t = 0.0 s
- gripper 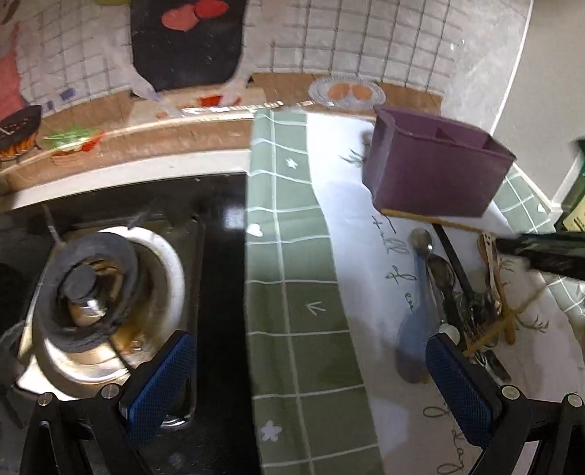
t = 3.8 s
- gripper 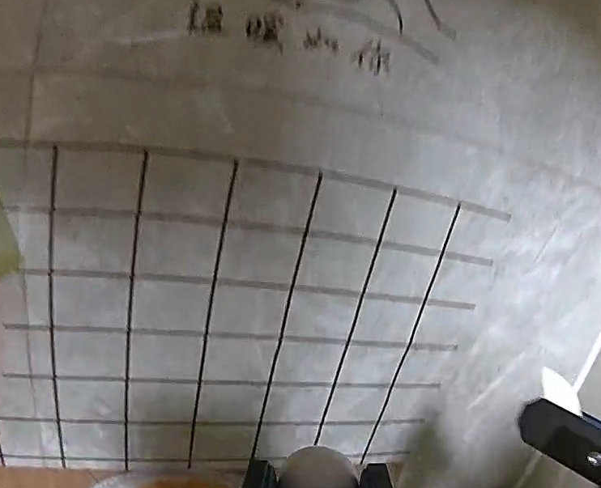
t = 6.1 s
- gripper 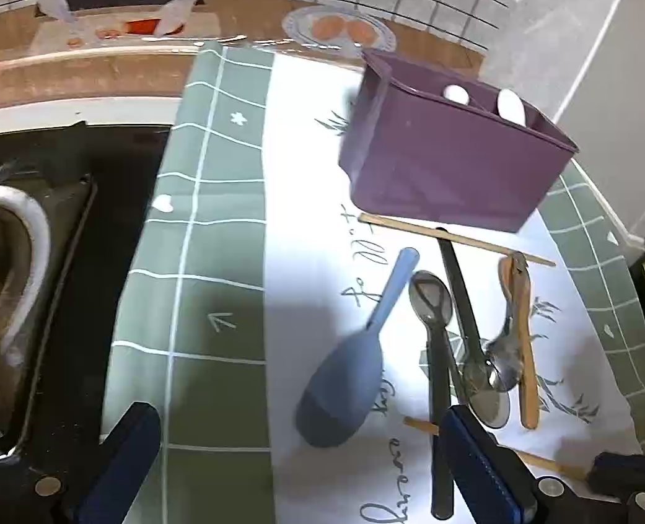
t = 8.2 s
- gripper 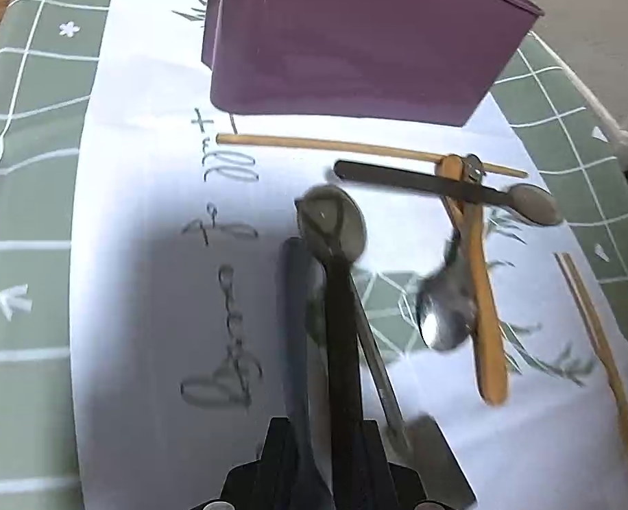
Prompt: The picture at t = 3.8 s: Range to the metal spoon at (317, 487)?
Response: Approximately 10.9 cm.

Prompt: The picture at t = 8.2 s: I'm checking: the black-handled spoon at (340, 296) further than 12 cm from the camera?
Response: Yes.

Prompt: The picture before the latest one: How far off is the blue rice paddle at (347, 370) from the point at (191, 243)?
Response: Approximately 11.8 cm.

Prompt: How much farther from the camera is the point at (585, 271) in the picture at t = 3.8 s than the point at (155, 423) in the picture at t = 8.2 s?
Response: 18.4 cm.

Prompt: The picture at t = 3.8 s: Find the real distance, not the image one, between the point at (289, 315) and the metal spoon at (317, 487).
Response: Approximately 15.3 cm.

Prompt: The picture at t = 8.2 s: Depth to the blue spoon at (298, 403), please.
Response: Approximately 14.3 cm.

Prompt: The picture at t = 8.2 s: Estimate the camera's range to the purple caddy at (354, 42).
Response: Approximately 20.1 cm.

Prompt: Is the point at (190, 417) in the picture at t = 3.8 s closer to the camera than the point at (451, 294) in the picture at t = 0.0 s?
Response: No.

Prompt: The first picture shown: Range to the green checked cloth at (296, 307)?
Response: Approximately 21.0 cm.

